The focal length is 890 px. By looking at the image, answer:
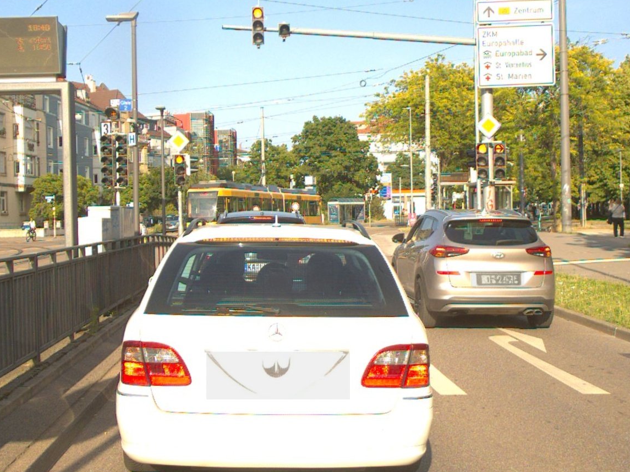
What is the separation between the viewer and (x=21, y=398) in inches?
256

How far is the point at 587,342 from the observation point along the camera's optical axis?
11207 millimetres

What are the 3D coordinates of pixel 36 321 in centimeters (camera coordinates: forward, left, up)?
(768, 243, -71)

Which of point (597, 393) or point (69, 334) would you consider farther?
point (69, 334)

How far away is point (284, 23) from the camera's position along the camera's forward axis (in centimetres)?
2027

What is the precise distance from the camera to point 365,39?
20.8 metres

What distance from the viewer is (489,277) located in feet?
39.6

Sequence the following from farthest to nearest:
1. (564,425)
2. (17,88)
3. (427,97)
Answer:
(427,97) > (17,88) > (564,425)

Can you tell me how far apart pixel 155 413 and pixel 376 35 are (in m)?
17.2

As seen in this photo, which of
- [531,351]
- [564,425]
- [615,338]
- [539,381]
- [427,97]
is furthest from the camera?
[427,97]

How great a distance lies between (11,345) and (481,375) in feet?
15.0

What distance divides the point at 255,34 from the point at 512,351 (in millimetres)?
11849

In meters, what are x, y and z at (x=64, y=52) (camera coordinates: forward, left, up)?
(9.98, 2.85, 1.99)

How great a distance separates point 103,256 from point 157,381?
6601 mm

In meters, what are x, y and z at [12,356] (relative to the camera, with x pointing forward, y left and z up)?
(6.87, 2.36, -0.89)

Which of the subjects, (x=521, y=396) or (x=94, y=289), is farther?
(x=94, y=289)

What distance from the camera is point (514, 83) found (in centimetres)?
2055

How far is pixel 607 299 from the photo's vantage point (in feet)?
48.3

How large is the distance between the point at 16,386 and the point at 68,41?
4594 millimetres

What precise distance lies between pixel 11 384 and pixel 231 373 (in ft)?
10.8

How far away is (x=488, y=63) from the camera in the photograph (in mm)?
20536

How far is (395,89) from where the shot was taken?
248ft

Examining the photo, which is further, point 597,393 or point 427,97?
point 427,97
